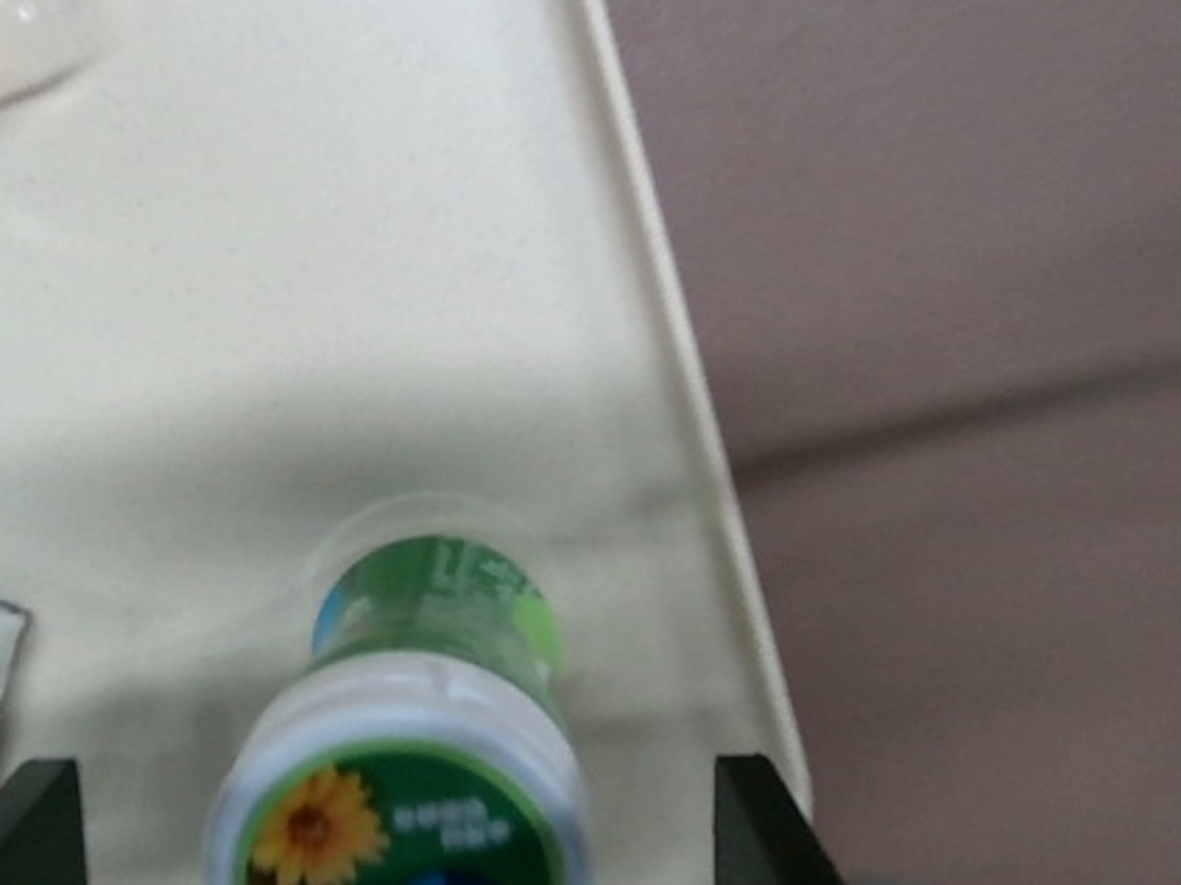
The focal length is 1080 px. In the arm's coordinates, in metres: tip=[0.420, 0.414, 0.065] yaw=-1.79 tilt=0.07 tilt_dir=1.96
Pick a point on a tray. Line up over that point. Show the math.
Tray: pixel (355, 261)
Spot straight below the gripper: (408, 767)
Gap right in the image ≈ -0.017 m
Gap up in the image ≈ 0.070 m
Image right, in the arm's axes = (cos(yaw), sin(yaw)) = (cos(-1.79), sin(-1.79)) = (-0.217, -0.976)
Image up, in the arm's axes = (-sin(yaw), cos(yaw)) = (0.976, -0.217)
Move = gap right * image right + gap up * image up = -0.017 * (-0.217, -0.976) + 0.070 * (0.976, -0.217) = (0.072, 0.001) m
New position = tip + move = (0.420, 0.414) + (0.072, 0.001) = (0.492, 0.415) m
Distance to move = sqrt(0.072^2 + 0.001^2) = 0.072 m
Lined up already (within 0.02 m)? 0.072 >= 0.02, so no
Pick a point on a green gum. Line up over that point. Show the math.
Green gum: pixel (400, 841)
Spot straight below the gripper: (408, 767)
Gap right in the image ≈ 0.000 m
Gap up in the image ≈ -0.005 m
Image right, in the arm's axes = (cos(yaw), sin(yaw)) = (cos(-1.79), sin(-1.79)) = (-0.217, -0.976)
Image up, in the arm's axes = (-sin(yaw), cos(yaw)) = (0.976, -0.217)
Move = gap right * image right + gap up * image up = 0.000 * (-0.217, -0.976) + (-0.005) * (0.976, -0.217) = (-0.005, 0.001) m
New position = tip + move = (0.420, 0.414) + (-0.005, 0.001) = (0.415, 0.415) m
Distance to move = sqrt((-0.005)^2 + 0.001^2) = 0.005 m
Lined up already (within 0.02 m)? 0.005 < 0.02, so yes
